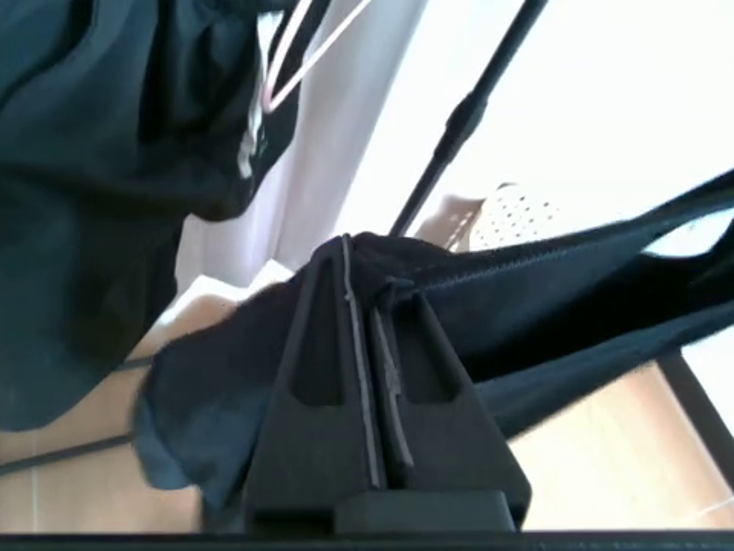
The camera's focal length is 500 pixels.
Of the two, pixel 404,179 and pixel 370,78, the one nearest the camera is pixel 370,78.
In terms of distance to the camera, between pixel 213,103 and pixel 487,213 the larger belongs to pixel 487,213.
Pixel 610,198 has a depth from the camera of 59 inches.
Measured from the camera, pixel 58,133 is 10 inches away.
The depth at pixel 178,25 is 13 inches.
